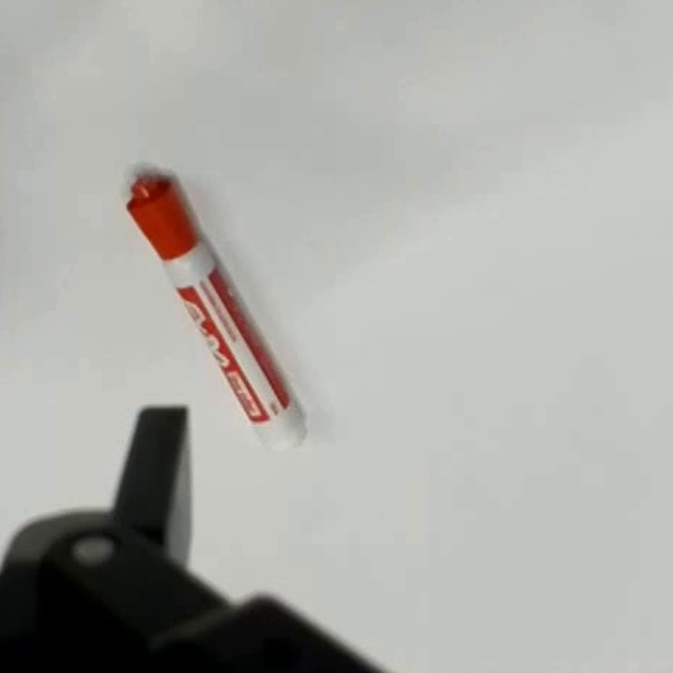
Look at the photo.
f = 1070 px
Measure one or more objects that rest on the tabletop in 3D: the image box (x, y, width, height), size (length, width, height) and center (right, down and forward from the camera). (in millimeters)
- red marker: [127, 174, 178, 274]; [120, 19, 17]; [-43, -8, 398] mm

